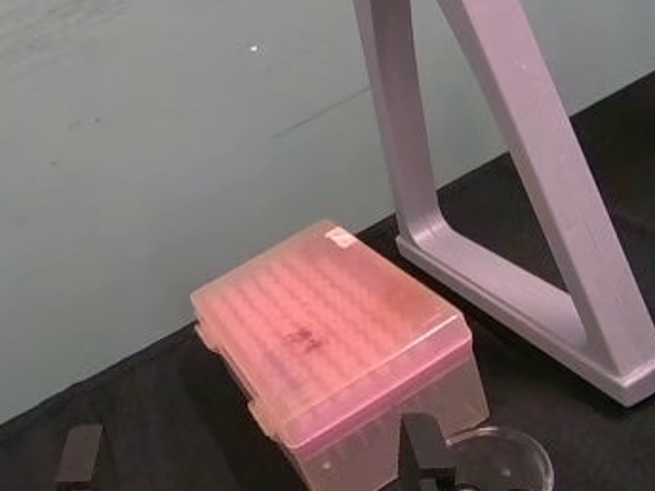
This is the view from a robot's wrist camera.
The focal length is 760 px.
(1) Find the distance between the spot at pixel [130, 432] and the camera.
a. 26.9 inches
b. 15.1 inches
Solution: b. 15.1 inches
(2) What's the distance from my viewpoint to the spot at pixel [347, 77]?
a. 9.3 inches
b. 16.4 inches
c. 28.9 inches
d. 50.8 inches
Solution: c. 28.9 inches
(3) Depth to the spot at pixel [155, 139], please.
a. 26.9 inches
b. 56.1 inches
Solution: a. 26.9 inches
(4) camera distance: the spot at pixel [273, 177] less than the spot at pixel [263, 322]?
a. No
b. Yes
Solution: a. No
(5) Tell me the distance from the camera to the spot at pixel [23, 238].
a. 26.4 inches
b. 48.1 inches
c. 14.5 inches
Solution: a. 26.4 inches
